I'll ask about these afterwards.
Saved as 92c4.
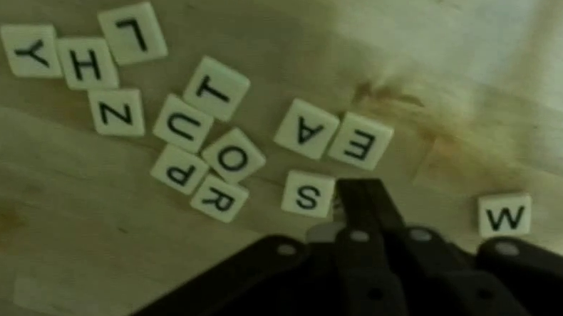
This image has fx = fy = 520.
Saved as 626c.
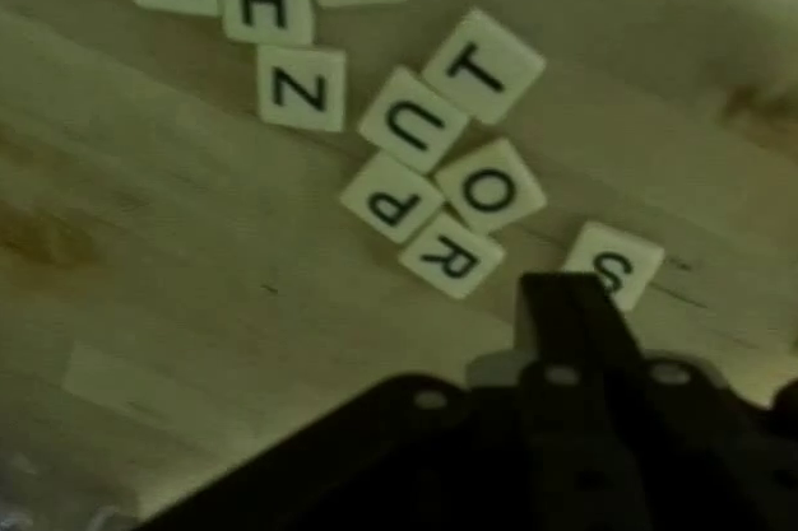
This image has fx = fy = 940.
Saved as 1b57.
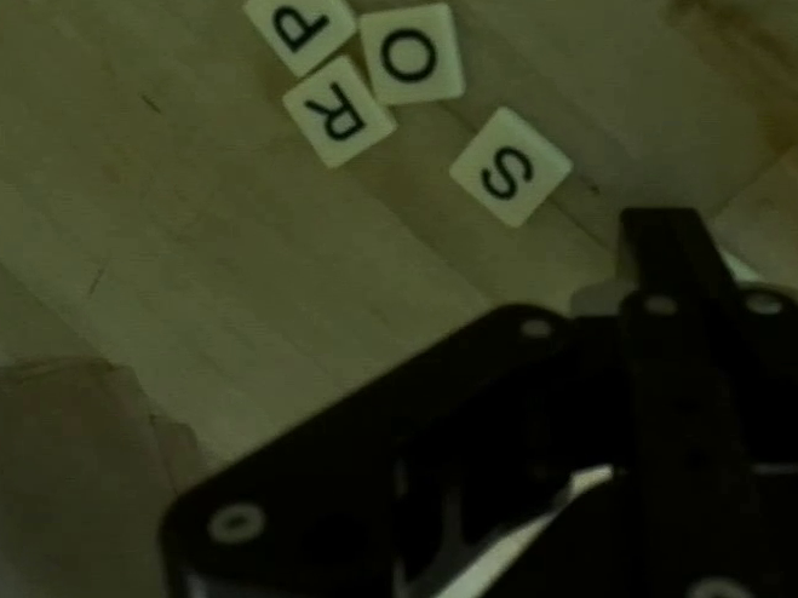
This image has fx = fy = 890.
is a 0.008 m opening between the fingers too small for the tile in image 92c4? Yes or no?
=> yes
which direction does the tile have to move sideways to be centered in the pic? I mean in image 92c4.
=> right
